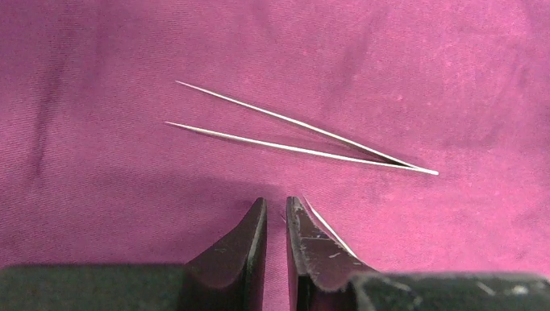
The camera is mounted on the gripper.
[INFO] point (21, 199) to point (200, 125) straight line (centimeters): 7
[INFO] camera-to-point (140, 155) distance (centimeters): 14
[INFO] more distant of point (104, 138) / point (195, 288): point (104, 138)
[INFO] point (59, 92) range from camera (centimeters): 13
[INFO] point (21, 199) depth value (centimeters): 13
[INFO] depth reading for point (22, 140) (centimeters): 13
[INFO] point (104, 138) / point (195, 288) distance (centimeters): 12
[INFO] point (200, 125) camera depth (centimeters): 15
